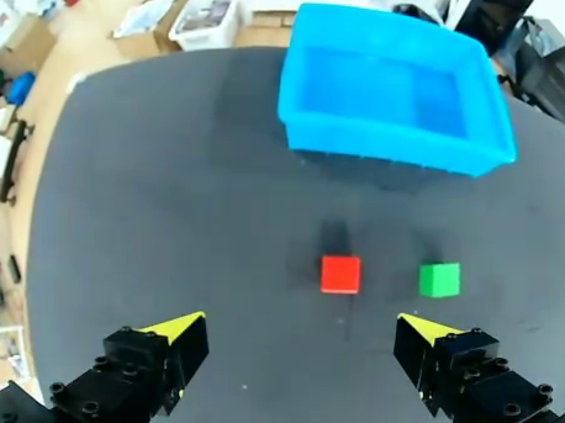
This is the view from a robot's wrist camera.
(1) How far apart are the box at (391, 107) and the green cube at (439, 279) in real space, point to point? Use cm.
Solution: approximately 19.2 cm
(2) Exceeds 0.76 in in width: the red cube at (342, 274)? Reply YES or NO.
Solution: YES
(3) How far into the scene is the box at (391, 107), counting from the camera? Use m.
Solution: approximately 0.264 m
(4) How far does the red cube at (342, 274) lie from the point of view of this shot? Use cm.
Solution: approximately 21.0 cm
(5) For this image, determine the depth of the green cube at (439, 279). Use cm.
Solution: approximately 20.8 cm
